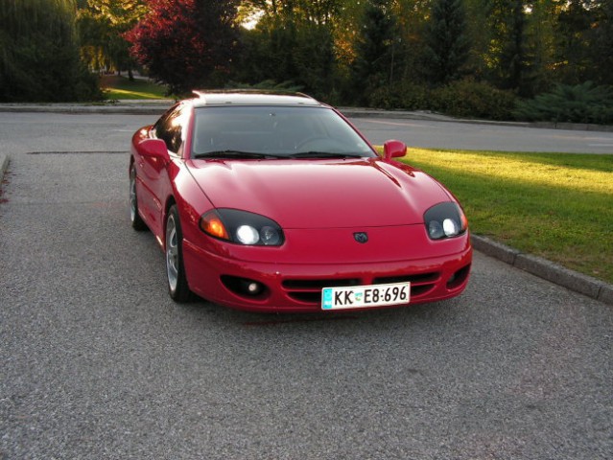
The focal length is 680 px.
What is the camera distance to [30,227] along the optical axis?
667 centimetres

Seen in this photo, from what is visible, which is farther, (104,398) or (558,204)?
(558,204)

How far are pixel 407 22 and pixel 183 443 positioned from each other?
115ft

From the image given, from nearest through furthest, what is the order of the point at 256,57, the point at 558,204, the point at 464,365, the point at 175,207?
1. the point at 464,365
2. the point at 175,207
3. the point at 558,204
4. the point at 256,57

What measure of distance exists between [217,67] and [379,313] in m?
23.1

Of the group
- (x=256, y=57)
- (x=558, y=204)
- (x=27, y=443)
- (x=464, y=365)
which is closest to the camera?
(x=27, y=443)

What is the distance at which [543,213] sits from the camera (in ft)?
24.2

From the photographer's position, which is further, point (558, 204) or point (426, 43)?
point (426, 43)

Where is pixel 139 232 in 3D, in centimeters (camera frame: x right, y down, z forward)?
(-163, 2, 662)

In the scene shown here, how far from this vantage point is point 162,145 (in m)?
5.18

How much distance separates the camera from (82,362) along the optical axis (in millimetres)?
3580

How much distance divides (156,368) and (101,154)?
9.35 meters

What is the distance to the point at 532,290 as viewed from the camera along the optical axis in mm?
5094

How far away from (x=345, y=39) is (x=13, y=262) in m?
30.9

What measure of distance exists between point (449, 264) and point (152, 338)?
6.02 ft

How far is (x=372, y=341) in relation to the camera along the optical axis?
398cm

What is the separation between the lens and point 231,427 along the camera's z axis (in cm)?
295

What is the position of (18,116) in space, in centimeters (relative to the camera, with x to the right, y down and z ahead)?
(-837, -331, 1969)

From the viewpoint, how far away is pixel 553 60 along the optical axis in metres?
36.5

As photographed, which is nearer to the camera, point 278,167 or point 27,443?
point 27,443

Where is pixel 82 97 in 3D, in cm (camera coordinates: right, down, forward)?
(-868, -514, 2616)

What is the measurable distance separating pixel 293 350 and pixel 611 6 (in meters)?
32.6

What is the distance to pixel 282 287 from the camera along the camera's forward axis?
12.7 feet
